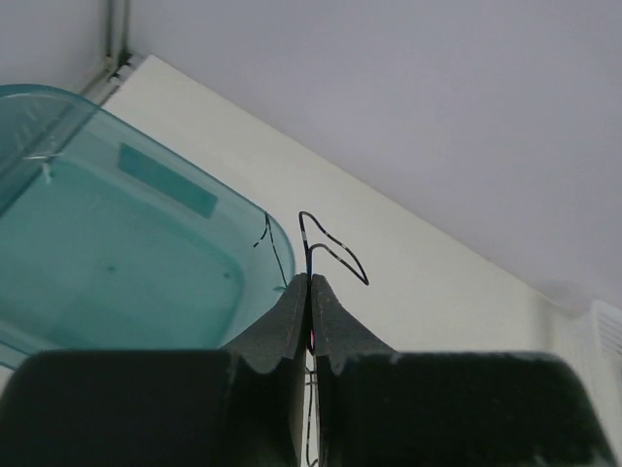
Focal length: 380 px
Tell me the distance from the viewpoint to the surface at (x=498, y=138).
a. 27.4cm
b. 94.2cm
c. 50.8cm
d. 174.7cm
c. 50.8cm
Estimate depth: the surface at (x=498, y=29).
a. 10.8cm
b. 39.9cm
c. 20.8cm
d. 76.6cm
b. 39.9cm
The surface at (x=76, y=331) from the surface at (x=209, y=318), distance?
a. 6.4cm
b. 14.1cm
b. 14.1cm
Along the viewing direction, how far away is the surface at (x=598, y=316)?
a. 65.2cm
b. 353.4cm
c. 114.5cm
d. 201.1cm
a. 65.2cm
The surface at (x=317, y=225) is less than 100cm from camera, true?
a. Yes
b. No
a. Yes
How much farther away does the surface at (x=537, y=240) sit than the surface at (x=209, y=318)?
a. 17.4cm
b. 8.3cm
a. 17.4cm
Find the depth of the surface at (x=76, y=331).
a. 40.2cm
b. 23.7cm
a. 40.2cm
